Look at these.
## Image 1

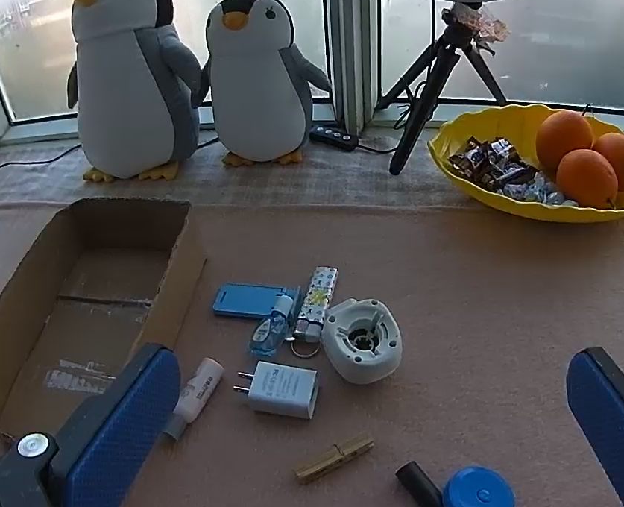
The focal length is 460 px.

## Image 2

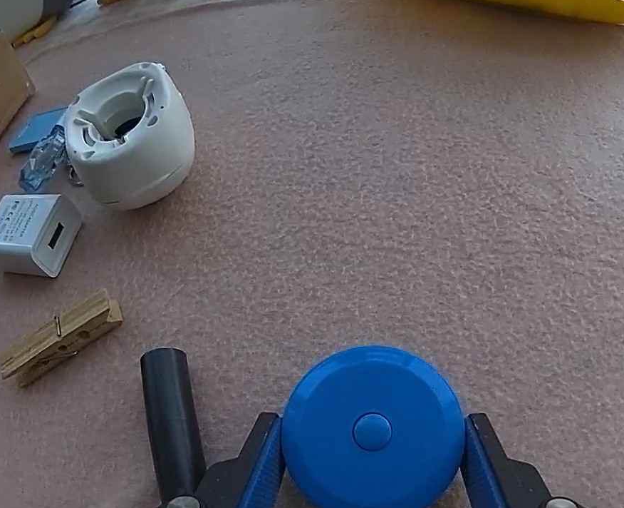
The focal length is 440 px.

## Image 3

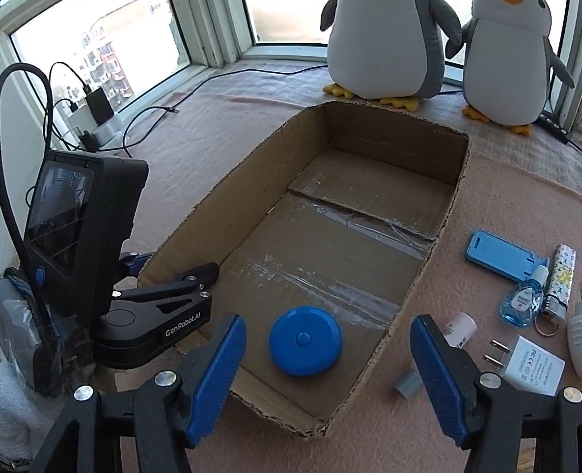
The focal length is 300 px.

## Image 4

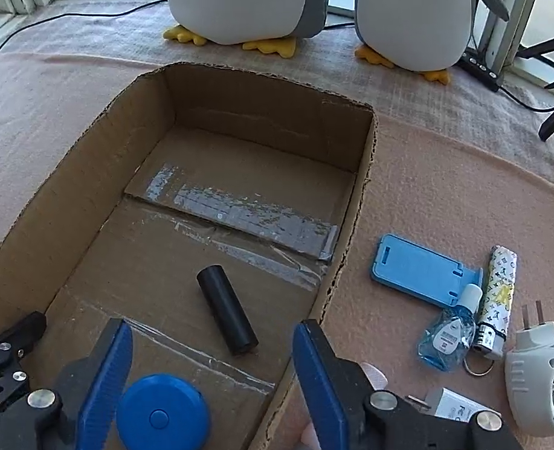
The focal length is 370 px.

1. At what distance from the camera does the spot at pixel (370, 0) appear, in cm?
30.7
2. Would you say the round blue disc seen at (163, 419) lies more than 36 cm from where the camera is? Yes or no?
no
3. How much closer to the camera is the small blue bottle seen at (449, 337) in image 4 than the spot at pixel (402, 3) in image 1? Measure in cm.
32.4
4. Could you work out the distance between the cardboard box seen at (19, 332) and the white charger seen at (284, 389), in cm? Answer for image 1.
27.0
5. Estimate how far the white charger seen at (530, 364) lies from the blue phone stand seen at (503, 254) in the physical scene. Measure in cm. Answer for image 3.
10.3
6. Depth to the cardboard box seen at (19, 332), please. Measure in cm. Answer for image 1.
37.9
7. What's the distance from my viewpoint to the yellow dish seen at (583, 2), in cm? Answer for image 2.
20.8
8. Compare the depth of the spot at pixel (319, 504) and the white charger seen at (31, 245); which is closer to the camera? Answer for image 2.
spot at pixel (319, 504)
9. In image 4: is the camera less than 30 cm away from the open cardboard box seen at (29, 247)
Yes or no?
yes
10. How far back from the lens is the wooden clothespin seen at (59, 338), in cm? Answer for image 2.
14.7
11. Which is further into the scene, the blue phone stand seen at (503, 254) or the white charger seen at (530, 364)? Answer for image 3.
blue phone stand
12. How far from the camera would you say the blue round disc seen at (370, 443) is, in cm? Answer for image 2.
9.8
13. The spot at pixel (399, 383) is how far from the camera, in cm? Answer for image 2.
10.4
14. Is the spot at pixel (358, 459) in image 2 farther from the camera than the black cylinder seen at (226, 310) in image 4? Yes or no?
no
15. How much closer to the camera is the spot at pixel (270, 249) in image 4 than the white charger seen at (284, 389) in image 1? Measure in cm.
9.3
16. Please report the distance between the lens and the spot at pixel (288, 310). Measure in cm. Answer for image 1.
38.9
